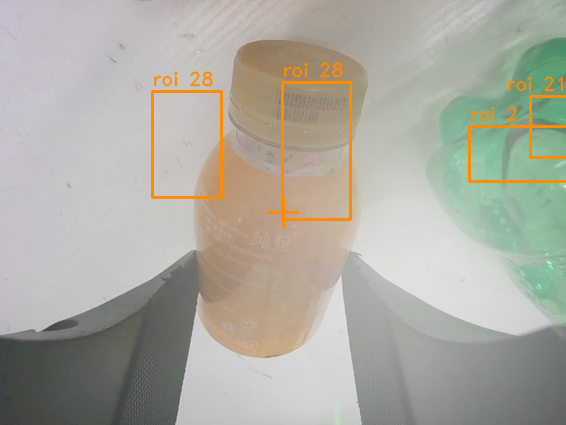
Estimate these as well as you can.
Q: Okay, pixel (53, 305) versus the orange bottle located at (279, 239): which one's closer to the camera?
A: The orange bottle located at (279, 239)
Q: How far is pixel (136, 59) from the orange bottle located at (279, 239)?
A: 0.100 metres
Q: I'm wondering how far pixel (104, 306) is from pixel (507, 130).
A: 0.114 metres
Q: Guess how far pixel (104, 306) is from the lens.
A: 0.090 metres
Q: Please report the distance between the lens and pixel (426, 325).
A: 0.070 metres
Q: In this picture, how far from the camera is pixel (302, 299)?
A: 0.123 metres
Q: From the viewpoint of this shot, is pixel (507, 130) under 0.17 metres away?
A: Yes
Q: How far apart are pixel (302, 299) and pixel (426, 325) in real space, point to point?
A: 0.058 metres
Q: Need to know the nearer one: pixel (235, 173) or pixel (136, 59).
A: Pixel (235, 173)
